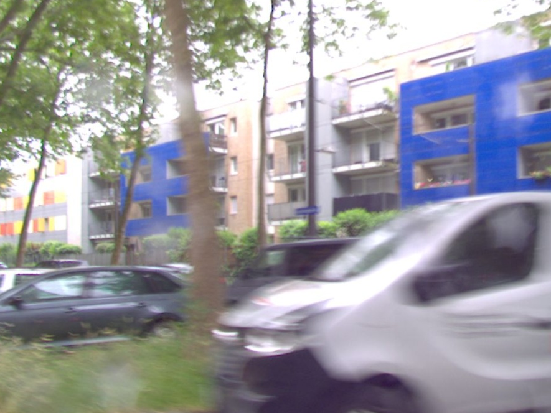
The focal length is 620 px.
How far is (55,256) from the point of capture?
5715 centimetres

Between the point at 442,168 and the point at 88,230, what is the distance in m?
39.1

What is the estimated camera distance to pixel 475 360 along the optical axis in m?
3.73

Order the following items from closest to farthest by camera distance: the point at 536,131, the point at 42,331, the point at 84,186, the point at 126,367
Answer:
the point at 126,367
the point at 42,331
the point at 536,131
the point at 84,186

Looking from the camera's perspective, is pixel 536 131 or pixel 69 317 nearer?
pixel 69 317

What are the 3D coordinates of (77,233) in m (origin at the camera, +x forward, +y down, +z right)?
(67.27, 2.78, -19.78)

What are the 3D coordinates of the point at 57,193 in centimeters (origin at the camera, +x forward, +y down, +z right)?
(6876, -114, -2204)

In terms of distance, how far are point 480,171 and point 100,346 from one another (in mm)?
22646

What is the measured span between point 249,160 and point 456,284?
3974cm

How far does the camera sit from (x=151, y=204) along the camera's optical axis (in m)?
51.2

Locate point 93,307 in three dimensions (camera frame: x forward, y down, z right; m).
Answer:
(9.49, 1.44, -2.60)

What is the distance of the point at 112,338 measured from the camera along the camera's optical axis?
9.34 metres

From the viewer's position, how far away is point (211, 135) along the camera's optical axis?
48170 millimetres

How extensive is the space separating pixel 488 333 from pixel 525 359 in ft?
1.01

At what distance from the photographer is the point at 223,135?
156 feet

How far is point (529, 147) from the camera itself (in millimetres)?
26358

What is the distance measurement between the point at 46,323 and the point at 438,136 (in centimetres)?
2941

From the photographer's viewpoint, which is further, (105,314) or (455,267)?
(105,314)

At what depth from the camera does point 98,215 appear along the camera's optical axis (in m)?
60.4

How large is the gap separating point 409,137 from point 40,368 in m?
25.5

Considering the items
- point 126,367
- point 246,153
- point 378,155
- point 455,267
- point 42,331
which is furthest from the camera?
point 246,153

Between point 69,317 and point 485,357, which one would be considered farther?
point 69,317

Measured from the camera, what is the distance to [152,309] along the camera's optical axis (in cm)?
968
